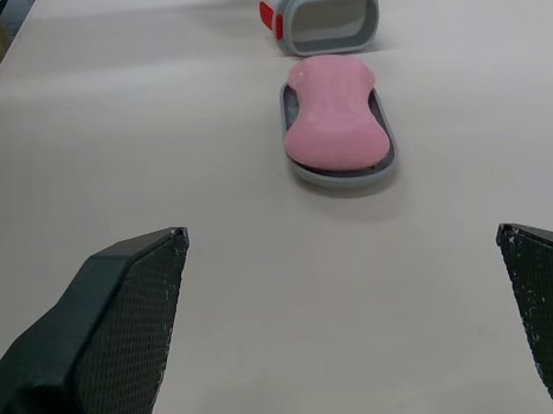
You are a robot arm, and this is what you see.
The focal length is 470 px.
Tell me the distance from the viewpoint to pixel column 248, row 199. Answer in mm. 219
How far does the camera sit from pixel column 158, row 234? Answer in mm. 95
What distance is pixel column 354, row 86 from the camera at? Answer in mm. 239
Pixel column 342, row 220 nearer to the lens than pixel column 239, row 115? Yes.
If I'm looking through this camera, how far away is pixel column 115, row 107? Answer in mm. 279
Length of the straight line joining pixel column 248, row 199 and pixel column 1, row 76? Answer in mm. 207
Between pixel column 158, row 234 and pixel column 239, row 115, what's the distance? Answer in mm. 183
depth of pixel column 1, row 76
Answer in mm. 313
